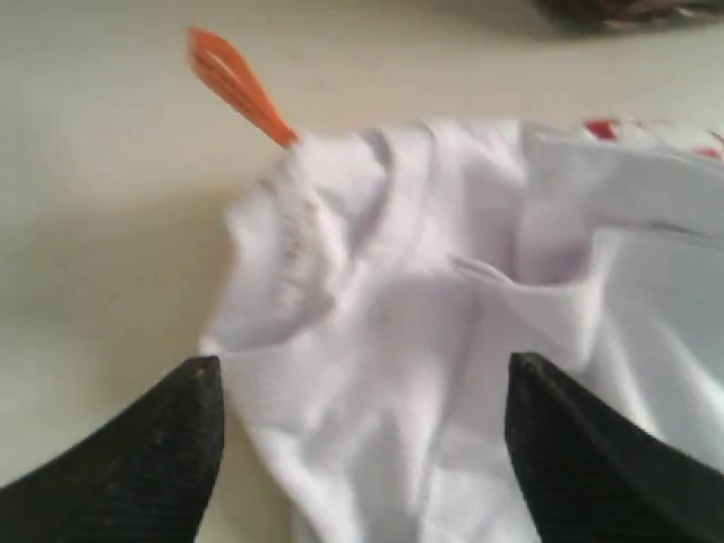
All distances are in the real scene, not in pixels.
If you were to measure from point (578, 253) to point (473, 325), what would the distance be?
4.9 centimetres

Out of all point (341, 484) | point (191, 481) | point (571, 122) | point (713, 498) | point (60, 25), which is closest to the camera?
point (713, 498)

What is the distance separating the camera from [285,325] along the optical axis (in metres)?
0.188

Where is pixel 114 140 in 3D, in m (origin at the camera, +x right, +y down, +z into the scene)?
(-0.095, -0.041, 0.217)

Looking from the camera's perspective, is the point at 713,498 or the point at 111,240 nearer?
the point at 713,498

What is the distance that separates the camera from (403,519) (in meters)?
0.179

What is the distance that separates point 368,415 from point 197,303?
0.248ft

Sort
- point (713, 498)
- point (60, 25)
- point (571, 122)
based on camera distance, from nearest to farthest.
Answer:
1. point (713, 498)
2. point (60, 25)
3. point (571, 122)

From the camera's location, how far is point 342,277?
7.41 inches

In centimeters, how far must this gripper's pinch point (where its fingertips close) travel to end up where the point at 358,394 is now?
7.2

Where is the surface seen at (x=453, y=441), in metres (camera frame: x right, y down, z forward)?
(0.033, 0.068, 0.195)

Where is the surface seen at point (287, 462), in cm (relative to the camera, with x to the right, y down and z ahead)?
(-2.3, 6.9, 17.9)

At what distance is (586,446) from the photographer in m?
0.083

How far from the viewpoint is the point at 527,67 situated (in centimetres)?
29.1

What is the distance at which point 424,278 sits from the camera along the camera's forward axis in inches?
7.95

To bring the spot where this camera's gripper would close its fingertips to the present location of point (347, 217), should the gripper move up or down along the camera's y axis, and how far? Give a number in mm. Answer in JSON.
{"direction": "up", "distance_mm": 42}

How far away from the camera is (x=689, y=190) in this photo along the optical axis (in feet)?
0.664

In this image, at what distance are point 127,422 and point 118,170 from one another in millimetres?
149

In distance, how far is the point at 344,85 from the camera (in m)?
0.256

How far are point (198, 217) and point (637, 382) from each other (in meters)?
0.175

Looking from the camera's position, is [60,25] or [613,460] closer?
[613,460]

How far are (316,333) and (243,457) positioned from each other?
5.4 cm

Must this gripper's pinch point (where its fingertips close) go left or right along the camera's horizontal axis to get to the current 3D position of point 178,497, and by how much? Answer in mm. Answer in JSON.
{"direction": "left", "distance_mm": 32}

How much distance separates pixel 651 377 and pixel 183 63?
0.723ft

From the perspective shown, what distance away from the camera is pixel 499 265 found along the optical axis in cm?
21.4

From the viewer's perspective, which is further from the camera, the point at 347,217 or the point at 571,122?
the point at 571,122

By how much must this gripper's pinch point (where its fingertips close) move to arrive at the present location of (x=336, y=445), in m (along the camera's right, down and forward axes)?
(-0.009, 0.033, 0.064)
